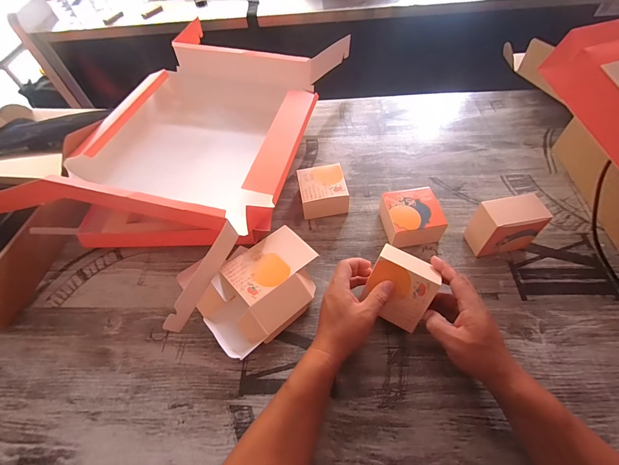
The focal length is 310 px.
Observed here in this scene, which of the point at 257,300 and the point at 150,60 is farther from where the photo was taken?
the point at 150,60

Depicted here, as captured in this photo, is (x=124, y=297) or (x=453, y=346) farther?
(x=124, y=297)

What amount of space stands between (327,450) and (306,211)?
0.358 meters

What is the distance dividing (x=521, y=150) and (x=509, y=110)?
0.445ft

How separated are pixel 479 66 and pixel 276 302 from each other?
4.106ft

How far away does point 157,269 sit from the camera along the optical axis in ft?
1.820

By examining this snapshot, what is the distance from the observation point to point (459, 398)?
404 mm

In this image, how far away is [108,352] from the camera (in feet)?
1.557

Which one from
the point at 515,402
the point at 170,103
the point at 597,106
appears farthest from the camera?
the point at 170,103

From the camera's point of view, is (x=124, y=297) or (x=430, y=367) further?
(x=124, y=297)

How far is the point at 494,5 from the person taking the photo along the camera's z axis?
99.3cm

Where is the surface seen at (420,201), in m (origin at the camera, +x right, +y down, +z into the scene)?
(0.191, -0.053, 0.527)

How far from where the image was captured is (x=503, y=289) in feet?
1.584

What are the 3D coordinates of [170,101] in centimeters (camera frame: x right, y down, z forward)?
(-33.6, -31.6, 74.3)

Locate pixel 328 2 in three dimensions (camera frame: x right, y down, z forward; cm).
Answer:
(7.2, -85.6, 114.4)

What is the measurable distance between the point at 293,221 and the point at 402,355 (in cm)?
29.9

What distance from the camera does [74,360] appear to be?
0.474 meters

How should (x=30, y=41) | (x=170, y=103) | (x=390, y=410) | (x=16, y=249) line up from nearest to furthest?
(x=390, y=410)
(x=16, y=249)
(x=170, y=103)
(x=30, y=41)

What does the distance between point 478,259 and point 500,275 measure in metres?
0.040

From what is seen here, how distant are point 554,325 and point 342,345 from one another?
0.327m

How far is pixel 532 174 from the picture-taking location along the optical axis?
614mm

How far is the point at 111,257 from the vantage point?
578mm

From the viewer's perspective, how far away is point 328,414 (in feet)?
1.329
